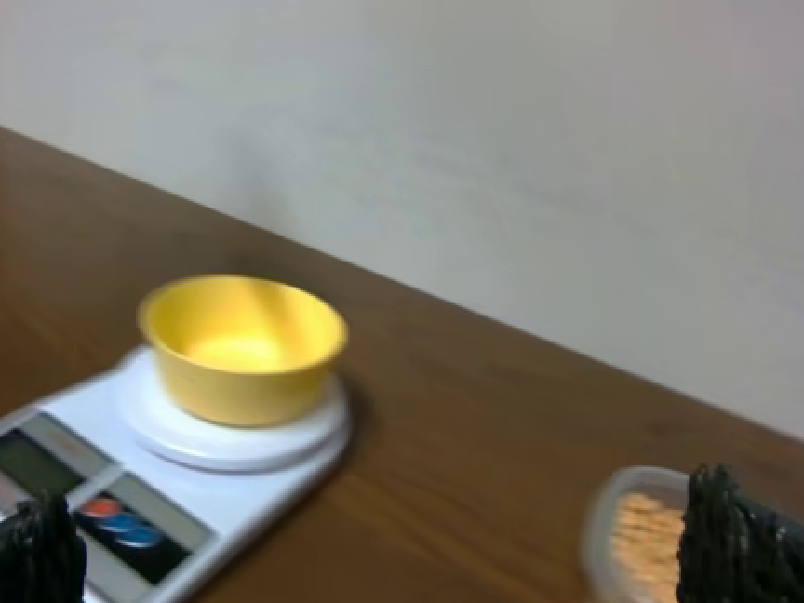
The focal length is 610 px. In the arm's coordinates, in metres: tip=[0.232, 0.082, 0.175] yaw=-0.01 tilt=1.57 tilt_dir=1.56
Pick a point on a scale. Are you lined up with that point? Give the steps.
Scale: pixel (58, 473)
Spot straight below the gripper: below the image
Gap right in the image ≈ -0.136 m
Gap up in the image ≈ 0.182 m
Image right, in the arm's axes = (cos(yaw), sin(yaw)) = (cos(-0.01), sin(-0.01)) = (1.000, -0.010)
Image up, in the arm's axes = (-sin(yaw), cos(yaw)) = (0.010, 1.000)
Move = gap right × image right + gap up × image up = -0.136 × (1.000, -0.010) + 0.182 × (0.010, 1.000) = (-0.134, 0.183) m
Goal = tip + move = (0.232, 0.082) + (-0.134, 0.183) = (0.098, 0.265) m
Distance to move = √((-0.134)² + 0.183²) = 0.227 m
Lined up (within 0.02 m)? 0.227 ≥ 0.02, so no
